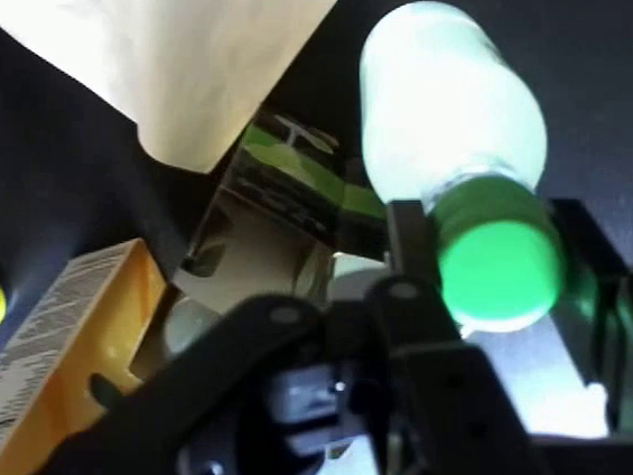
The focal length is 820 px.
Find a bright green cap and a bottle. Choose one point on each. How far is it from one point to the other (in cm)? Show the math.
Bright green cap: at (501, 257), depth ≈ 15.8 cm
Bottle: at (456, 141), depth ≈ 19.8 cm
Gap in the image plane ≈ 2.3 cm
Depth gap = 19.8 − 15.8 = 4.0 cm
Straight-line distance = √(gap in the image plane² + depth gap²) = √(2.3² + 4.0²) = 4.6 cm
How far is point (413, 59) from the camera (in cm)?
23.3
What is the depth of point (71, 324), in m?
0.396
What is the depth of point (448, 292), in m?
0.159
